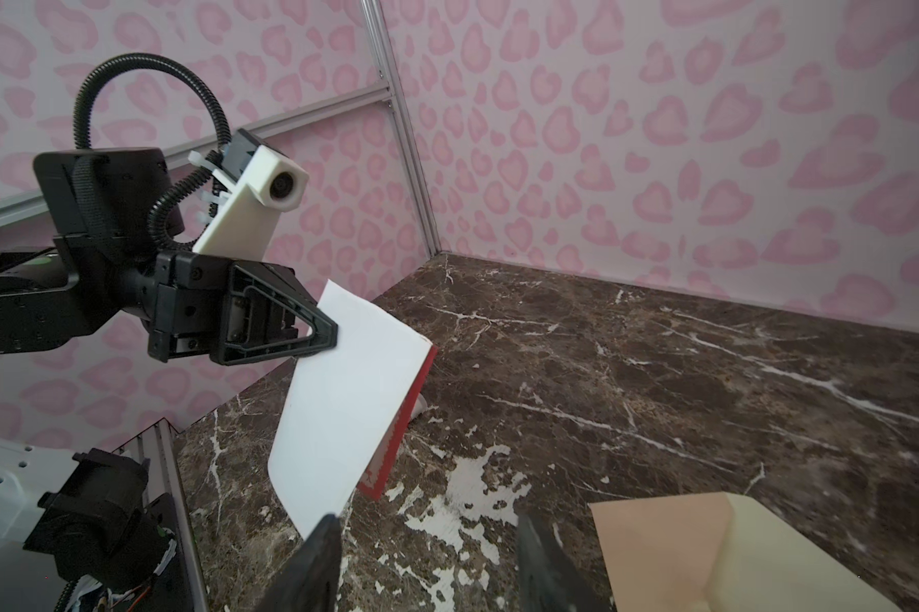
Prompt: To tow the letter at 342,403 over to the envelope at 682,556, which way should the robot drag it, right or left?
[a] right
[b] left
Response: a

Prompt: If I'm looking into the lens and want the envelope at 682,556 moved next to the letter at 342,403, do I move it to my right or left?
[a] left
[b] right
Response: b

